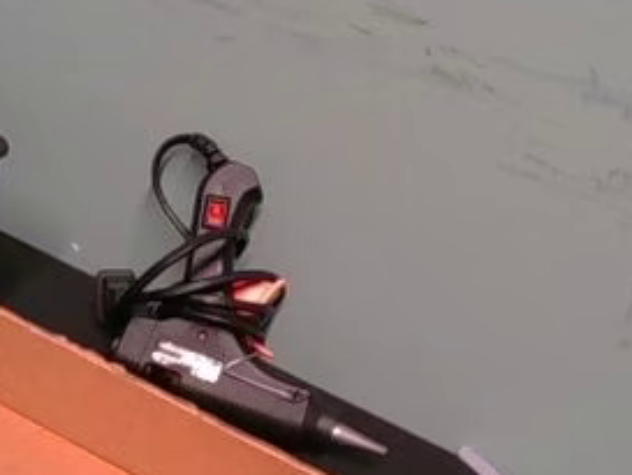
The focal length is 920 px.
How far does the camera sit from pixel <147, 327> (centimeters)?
38.6 cm

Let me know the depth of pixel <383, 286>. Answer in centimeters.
41.3 cm

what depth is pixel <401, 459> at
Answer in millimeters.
410 mm

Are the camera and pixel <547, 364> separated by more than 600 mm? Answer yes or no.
No

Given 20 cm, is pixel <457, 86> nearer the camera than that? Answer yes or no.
No

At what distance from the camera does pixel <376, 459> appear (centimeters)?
40.5 cm

